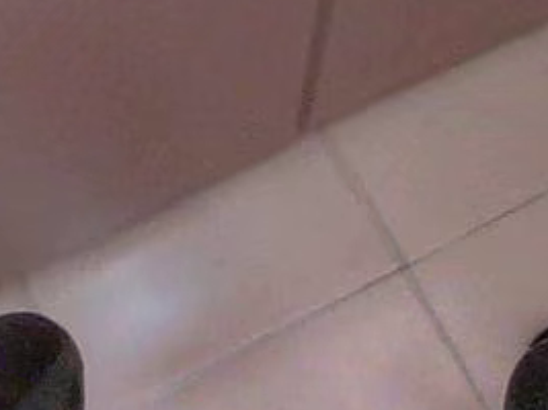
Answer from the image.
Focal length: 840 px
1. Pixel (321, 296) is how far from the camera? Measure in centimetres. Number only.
67.7
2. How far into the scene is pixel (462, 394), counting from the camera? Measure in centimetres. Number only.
66.1
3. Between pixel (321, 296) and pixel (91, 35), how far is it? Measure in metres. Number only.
0.329
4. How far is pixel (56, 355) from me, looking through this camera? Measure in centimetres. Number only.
9.1
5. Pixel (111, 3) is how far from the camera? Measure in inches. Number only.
16.0
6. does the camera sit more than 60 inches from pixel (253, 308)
No.
